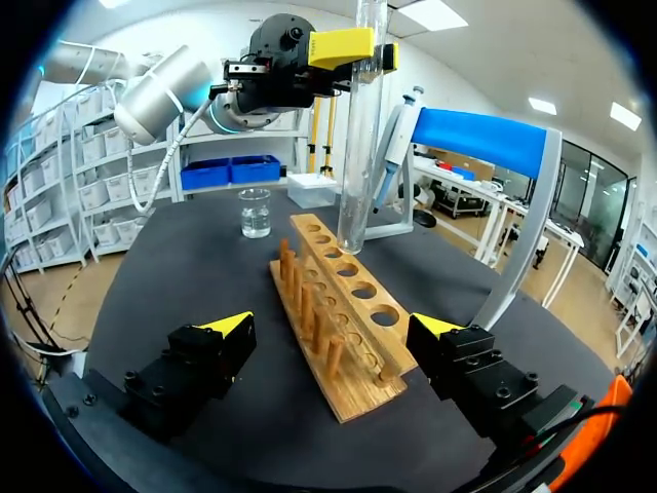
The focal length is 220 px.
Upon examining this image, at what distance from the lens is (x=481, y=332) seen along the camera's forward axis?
6.3 cm

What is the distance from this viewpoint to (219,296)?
258 millimetres

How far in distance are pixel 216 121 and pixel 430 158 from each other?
7.488ft

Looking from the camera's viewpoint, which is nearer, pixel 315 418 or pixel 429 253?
pixel 315 418

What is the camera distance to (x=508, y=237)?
245.0cm

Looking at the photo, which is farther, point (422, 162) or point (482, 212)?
point (482, 212)

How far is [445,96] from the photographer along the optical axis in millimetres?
2730

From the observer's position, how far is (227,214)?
0.501 meters

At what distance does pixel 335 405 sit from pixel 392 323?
13.2 cm

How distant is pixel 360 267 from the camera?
0.198 m

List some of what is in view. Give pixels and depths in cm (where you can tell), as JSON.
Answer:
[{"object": "pipette", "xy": [395, 144], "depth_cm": 30.1}, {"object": "beaker", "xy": [255, 218]}]

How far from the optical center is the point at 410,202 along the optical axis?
446mm

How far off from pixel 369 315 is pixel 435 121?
295 mm

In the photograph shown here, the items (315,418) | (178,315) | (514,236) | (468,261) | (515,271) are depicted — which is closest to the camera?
(315,418)

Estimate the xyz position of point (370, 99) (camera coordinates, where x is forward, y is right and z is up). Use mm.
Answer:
(115, 23, 89)

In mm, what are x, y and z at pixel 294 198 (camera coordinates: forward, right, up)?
(602, -110, 117)

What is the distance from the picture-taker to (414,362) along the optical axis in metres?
0.111

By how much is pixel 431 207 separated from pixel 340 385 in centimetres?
352.8
